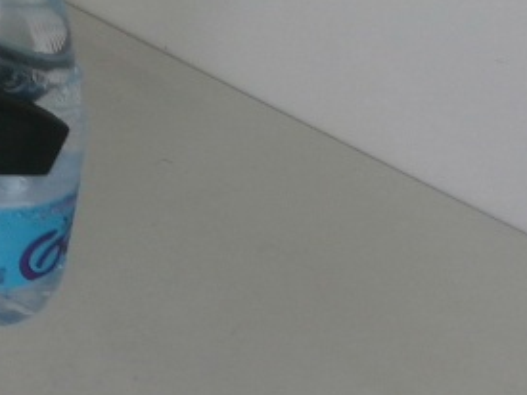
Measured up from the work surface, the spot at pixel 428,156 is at 2.5 cm.
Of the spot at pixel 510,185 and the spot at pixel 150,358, the spot at pixel 510,185 is higher.
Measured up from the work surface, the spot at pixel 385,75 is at 7.3 cm.
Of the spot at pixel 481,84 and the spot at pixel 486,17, the spot at pixel 486,17 is higher.
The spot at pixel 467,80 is 9.2 cm above the work surface.
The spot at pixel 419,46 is 10.2 cm above the work surface.
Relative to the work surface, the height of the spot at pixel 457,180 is 1.7 cm.
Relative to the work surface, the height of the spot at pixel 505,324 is 0.0 cm.
